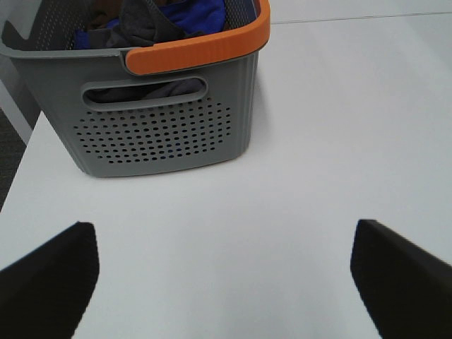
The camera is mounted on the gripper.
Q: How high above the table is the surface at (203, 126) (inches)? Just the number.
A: 3.2
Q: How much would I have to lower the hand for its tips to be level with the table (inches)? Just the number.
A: 9.7
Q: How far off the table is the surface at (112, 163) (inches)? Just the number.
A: 1.4
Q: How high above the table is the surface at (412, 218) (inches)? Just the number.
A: 0.0
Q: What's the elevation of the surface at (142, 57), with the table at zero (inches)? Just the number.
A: 7.4
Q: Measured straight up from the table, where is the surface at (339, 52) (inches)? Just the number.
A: 0.0
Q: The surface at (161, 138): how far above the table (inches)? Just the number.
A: 2.9
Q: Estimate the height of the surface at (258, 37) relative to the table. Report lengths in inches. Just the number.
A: 7.3
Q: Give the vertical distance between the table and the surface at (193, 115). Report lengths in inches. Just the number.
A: 4.0
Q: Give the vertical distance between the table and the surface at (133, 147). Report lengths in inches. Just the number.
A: 2.5
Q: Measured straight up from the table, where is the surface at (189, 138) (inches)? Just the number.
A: 2.6
